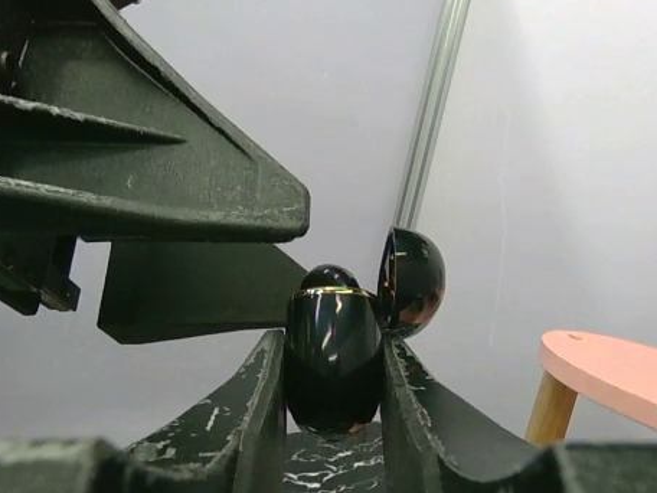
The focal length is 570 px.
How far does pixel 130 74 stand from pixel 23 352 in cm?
69.8

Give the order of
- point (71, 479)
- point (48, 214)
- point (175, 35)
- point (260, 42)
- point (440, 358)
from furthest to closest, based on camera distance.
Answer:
point (440, 358) → point (260, 42) → point (175, 35) → point (48, 214) → point (71, 479)

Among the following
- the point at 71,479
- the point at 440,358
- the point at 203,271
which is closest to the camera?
the point at 71,479

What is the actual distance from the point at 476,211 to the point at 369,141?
0.689 ft

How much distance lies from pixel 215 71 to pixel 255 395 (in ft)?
2.452

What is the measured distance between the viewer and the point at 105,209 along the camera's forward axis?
12.0 centimetres

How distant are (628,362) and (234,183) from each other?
0.376 m

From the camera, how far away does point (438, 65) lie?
38.07 inches

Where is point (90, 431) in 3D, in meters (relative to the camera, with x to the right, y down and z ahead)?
(-0.337, 0.262, 0.789)

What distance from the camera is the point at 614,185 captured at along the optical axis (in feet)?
2.370

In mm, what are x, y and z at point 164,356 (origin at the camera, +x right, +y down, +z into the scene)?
(-241, 163, 831)

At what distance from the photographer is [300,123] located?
87.1 centimetres

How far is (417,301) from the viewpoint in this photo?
12.6 centimetres

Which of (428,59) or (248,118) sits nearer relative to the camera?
(248,118)

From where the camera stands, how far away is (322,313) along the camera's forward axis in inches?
4.93

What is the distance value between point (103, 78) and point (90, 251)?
65.5 centimetres

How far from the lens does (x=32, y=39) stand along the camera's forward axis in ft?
0.479

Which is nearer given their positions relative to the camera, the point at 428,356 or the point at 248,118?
the point at 248,118

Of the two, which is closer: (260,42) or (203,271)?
(203,271)

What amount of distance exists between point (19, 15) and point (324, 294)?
105 mm

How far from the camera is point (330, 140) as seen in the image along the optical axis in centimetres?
90.7

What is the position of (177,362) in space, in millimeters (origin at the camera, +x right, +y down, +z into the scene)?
(-225, 174, 843)

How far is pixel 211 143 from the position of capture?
13.3 cm
